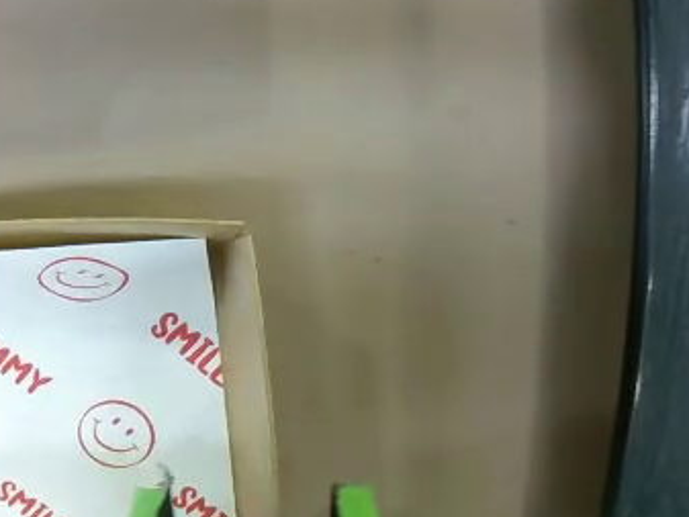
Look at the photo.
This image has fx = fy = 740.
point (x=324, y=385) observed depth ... 16.0 cm
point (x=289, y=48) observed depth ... 14.2 cm
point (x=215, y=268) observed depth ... 14.8 cm
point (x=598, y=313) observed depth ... 16.1 cm
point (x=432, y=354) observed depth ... 16.0 cm
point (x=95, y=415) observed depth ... 15.5 cm
